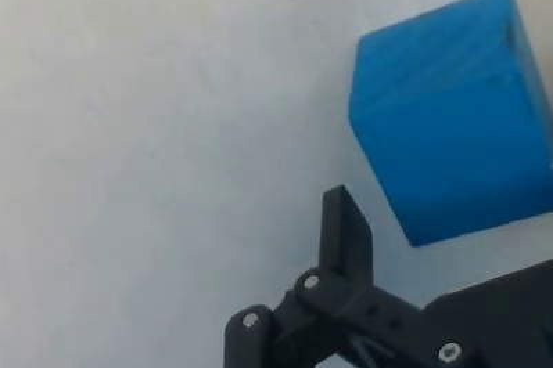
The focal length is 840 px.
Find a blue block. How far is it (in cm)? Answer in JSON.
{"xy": [459, 114], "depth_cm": 22.0}
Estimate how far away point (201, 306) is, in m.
0.352
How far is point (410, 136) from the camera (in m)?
0.226
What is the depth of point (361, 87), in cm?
23.6
